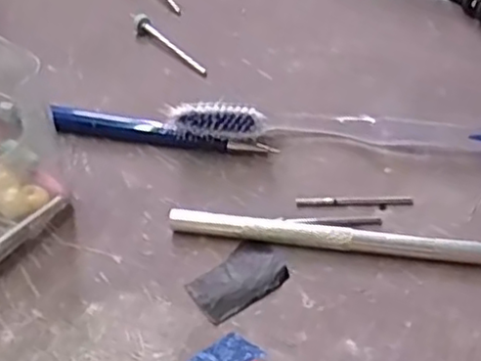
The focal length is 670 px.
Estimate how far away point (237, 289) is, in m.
0.234
